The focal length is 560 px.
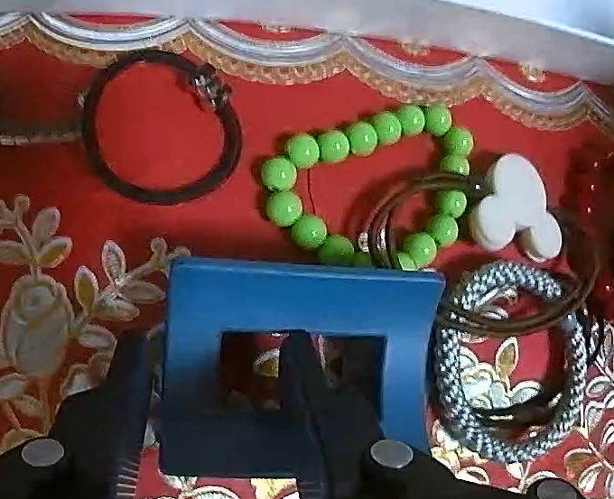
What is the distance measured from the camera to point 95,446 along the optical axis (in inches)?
3.06

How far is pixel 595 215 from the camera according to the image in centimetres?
18.0

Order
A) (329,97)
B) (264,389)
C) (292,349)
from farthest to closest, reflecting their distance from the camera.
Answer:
(329,97)
(264,389)
(292,349)

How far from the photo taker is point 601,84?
0.197 metres

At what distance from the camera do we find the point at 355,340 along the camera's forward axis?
14.5 centimetres

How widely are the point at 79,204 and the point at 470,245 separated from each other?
0.113 meters

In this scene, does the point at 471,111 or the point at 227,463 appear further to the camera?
the point at 471,111

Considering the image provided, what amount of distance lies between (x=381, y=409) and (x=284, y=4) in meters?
0.115

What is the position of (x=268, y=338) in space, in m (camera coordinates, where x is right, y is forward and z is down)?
(-0.010, 0.145, 0.023)

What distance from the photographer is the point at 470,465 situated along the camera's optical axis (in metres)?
0.152

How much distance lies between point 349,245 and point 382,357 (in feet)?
0.104

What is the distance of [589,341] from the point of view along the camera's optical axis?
0.167 meters

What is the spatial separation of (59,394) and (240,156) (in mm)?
81

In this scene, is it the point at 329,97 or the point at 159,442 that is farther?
the point at 329,97

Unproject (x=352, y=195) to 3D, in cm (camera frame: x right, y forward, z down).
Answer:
(1.3, 15.8, -1.5)

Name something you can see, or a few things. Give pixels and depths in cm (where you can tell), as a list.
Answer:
- grey braided bangle (451,388)
- thin dark bangle (166,198)
- green bead bracelet (365,135)
- blue square bangle (311,293)
- white tray (220,0): 14.9 cm

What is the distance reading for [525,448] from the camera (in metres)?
0.146

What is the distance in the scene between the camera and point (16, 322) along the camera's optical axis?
0.129 metres
